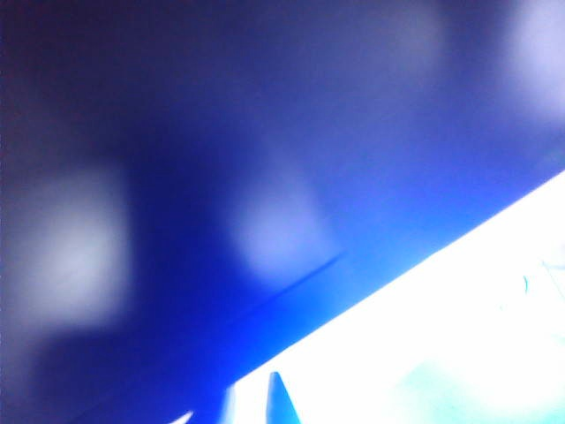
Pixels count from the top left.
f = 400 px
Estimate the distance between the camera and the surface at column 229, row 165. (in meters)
~0.072 meters
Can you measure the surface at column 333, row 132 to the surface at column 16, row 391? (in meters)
~0.075 meters
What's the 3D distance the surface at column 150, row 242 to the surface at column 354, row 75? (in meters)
~0.048 meters
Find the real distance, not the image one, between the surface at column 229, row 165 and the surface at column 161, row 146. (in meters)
~0.012 meters
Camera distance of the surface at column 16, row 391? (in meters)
~0.073 meters
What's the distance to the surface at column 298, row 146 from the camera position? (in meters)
~0.075 meters
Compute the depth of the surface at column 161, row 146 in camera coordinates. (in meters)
~0.069 meters
